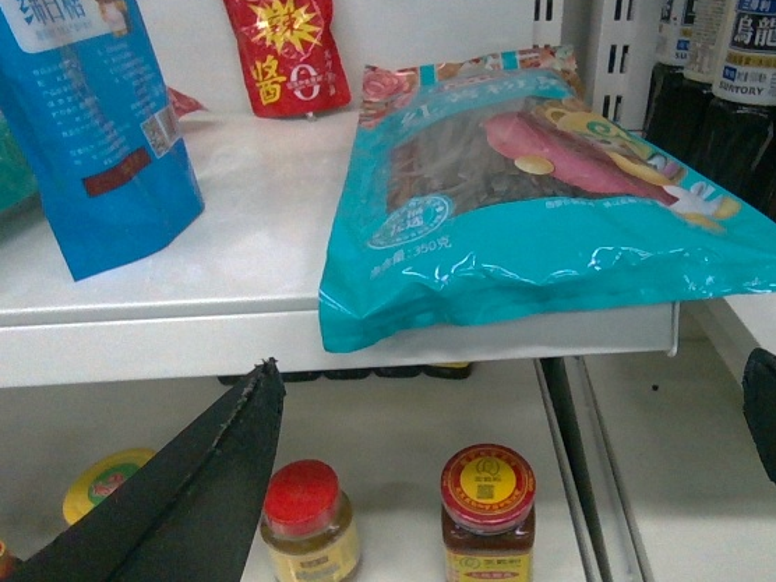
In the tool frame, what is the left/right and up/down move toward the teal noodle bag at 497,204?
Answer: It's 1.0 cm to the right and 3.9 cm down.
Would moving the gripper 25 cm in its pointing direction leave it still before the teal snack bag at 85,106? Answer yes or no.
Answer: no
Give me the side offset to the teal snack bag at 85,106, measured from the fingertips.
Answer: Maybe 18.0 cm to the left.
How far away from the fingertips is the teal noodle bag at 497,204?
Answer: I'd put it at 16.3 cm.
